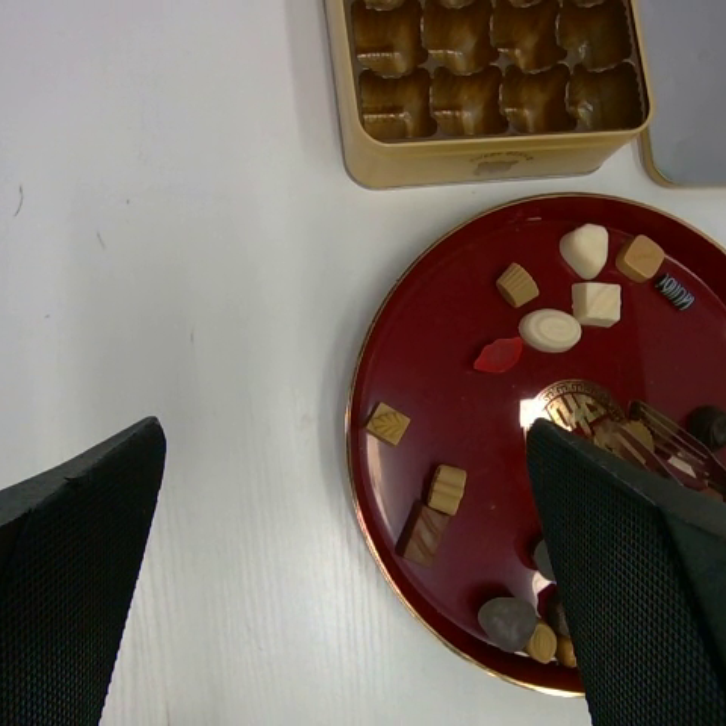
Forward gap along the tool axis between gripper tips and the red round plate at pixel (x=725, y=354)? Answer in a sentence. Counting only the direction the gripper points, the red round plate at pixel (x=725, y=354) is ahead of the jaw tips by 6.9 in.
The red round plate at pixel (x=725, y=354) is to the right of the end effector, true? yes
